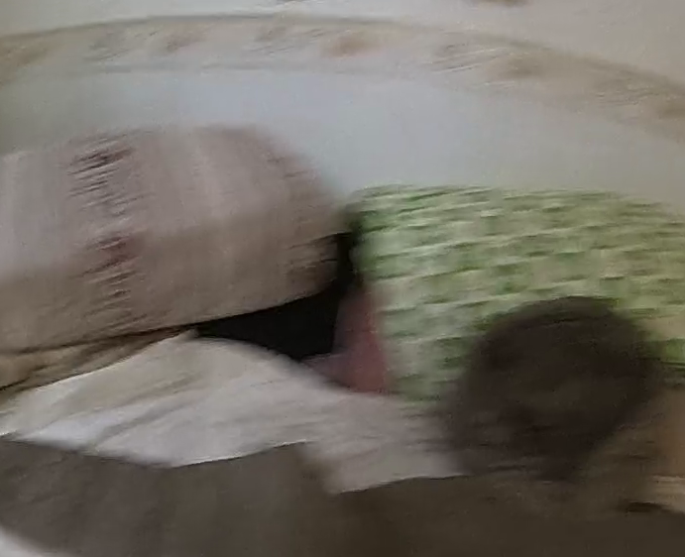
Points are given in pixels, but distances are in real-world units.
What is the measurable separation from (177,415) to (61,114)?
2.249 ft

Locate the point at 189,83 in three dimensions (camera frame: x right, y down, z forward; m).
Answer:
(-0.250, -0.356, 1.033)

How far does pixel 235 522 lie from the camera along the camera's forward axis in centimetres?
46.7

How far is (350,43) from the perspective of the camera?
1010 mm

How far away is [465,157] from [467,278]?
1.128 feet

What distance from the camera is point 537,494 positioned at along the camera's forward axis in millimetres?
611

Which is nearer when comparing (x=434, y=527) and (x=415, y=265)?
(x=434, y=527)

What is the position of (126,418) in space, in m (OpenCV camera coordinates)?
(-0.253, 0.163, 0.671)

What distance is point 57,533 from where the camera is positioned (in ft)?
1.47

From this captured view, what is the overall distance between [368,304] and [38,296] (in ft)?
1.48

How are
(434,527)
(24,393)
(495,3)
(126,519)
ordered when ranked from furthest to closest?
(495,3), (24,393), (434,527), (126,519)

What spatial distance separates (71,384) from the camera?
0.69 metres

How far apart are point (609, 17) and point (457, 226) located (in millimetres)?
576

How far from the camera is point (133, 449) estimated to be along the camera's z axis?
61.8 cm

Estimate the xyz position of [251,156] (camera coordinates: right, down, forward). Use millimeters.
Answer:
(-123, -177, 860)

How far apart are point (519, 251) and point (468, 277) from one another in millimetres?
79

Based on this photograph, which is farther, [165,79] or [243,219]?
[165,79]

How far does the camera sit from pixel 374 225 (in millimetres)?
838

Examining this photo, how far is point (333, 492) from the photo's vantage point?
49.9 cm

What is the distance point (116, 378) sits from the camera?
71.6 centimetres

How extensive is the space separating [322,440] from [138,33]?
79.1 centimetres

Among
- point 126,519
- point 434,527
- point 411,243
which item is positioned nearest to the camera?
point 126,519
